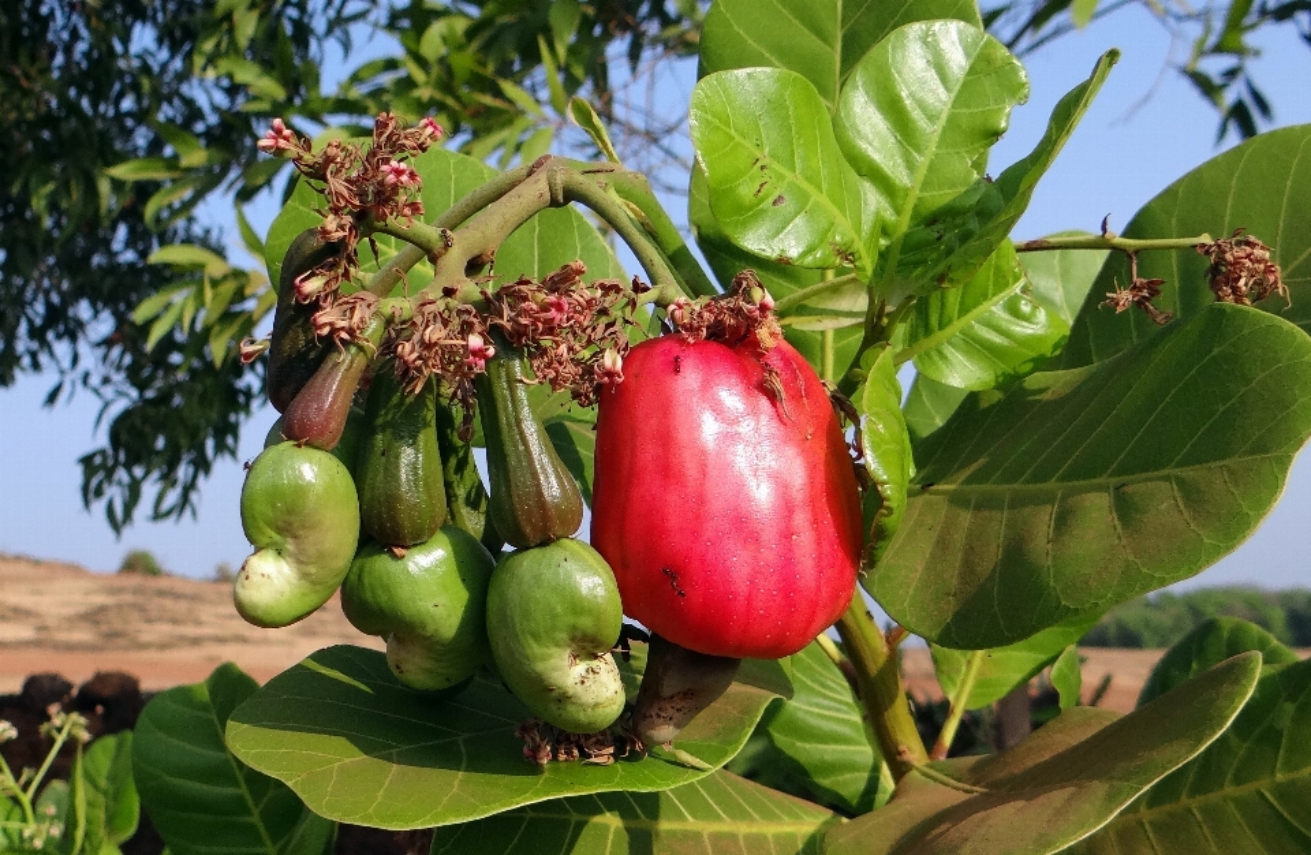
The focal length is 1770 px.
Give me the width of the green stem at pixel [1109, 243], please. Measure in mm.
Answer: 4 millimeters.
Hey, how wide's the red cashew apple at pixel [725, 496]?
1) 14 millimeters
2) 7 millimeters
3) 55 millimeters
4) 27 millimeters
Answer: 3) 55 millimeters
Can you tell whether the dried flower cluster at pixel [355, 190] is broader than 20 millimeters?
1) Yes
2) No
Answer: 1) Yes
camera to the large green leaf at pixel [444, 743] distance pls
1) 742 millimeters
2) 1414 millimeters
3) 389 millimeters
4) 2696 millimeters
Answer: 3) 389 millimeters
How far into the scene is the green stem at pixel [1109, 243], counting from the camera?
1) 726 millimeters
2) 424 millimeters
Answer: 2) 424 millimeters
